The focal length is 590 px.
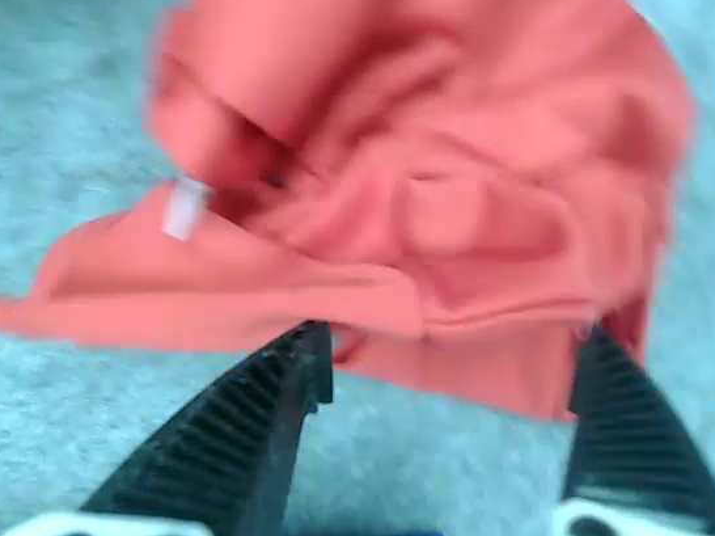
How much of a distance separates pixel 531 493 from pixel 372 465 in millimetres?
79

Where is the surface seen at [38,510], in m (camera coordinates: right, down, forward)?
(-0.125, 0.095, 0.236)

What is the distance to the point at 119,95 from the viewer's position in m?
0.181

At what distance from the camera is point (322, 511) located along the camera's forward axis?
25.8cm

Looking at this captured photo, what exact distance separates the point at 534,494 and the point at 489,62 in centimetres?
20.7

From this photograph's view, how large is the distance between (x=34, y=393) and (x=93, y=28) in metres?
0.128

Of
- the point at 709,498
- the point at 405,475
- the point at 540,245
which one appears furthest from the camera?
the point at 405,475

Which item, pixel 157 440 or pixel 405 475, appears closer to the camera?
pixel 157 440

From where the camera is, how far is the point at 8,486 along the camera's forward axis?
0.756 feet

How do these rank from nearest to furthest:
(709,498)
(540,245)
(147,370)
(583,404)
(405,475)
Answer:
(709,498)
(583,404)
(540,245)
(147,370)
(405,475)

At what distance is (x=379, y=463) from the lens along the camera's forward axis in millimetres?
253

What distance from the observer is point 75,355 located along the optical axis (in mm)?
213

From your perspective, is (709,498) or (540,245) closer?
(709,498)

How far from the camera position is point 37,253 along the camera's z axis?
196mm

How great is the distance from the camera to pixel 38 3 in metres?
0.168

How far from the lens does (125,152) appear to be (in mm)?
188

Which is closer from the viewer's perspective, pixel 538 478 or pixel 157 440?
pixel 157 440

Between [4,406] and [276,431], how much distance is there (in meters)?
0.162

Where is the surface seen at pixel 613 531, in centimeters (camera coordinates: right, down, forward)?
(3.1, 3.2, 7.3)

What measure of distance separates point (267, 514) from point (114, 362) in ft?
0.461

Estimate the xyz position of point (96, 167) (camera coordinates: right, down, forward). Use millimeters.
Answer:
(-82, -32, 188)

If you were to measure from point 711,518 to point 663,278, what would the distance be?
18.4 centimetres

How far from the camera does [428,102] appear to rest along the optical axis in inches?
5.92
